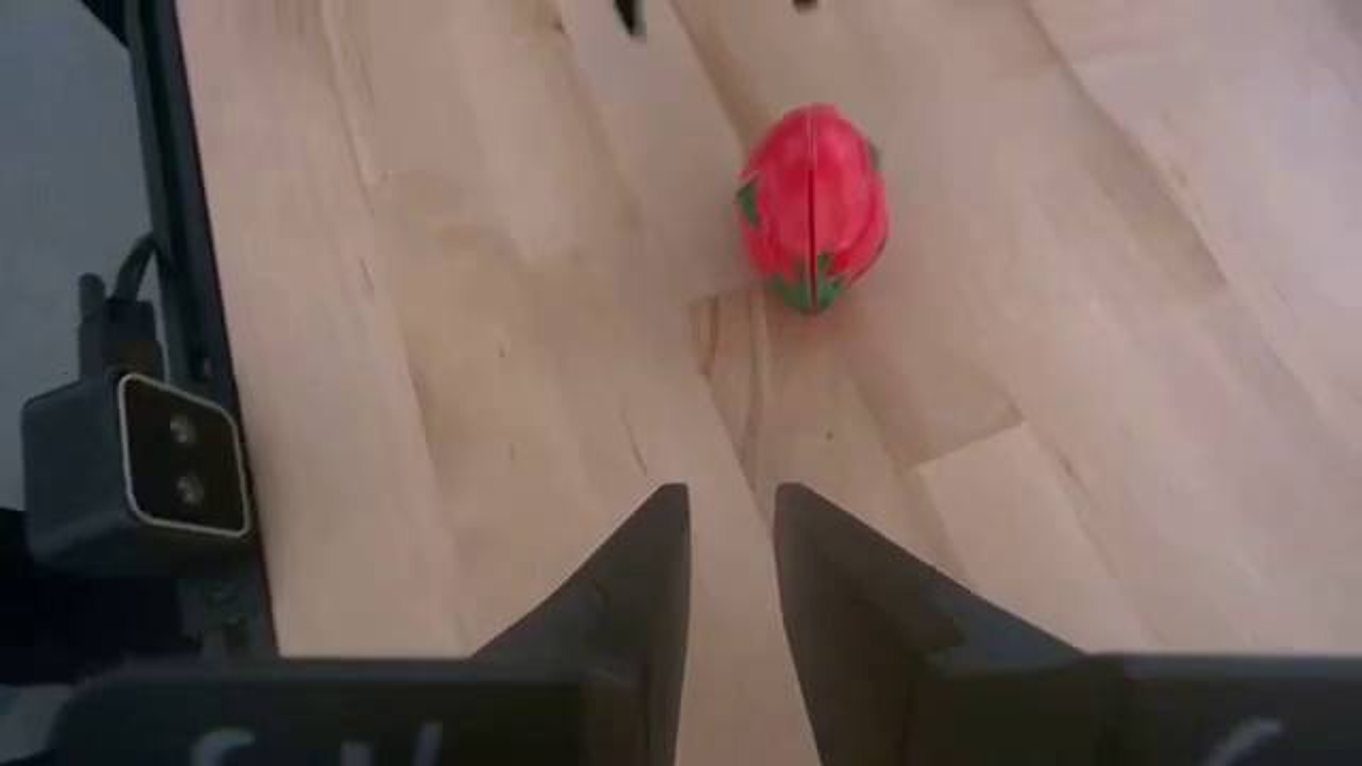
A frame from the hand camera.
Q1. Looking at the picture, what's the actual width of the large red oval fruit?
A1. Just about 5.2 centimetres.

